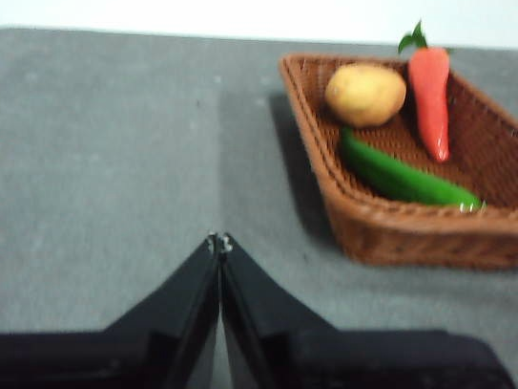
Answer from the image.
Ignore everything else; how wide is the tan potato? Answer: About 3.1 inches
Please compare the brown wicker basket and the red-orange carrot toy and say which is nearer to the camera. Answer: The brown wicker basket
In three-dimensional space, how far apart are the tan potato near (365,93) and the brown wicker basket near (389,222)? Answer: About 8.1 inches
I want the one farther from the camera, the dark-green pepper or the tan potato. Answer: The tan potato
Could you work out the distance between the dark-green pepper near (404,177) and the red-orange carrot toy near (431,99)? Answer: About 5.6 inches
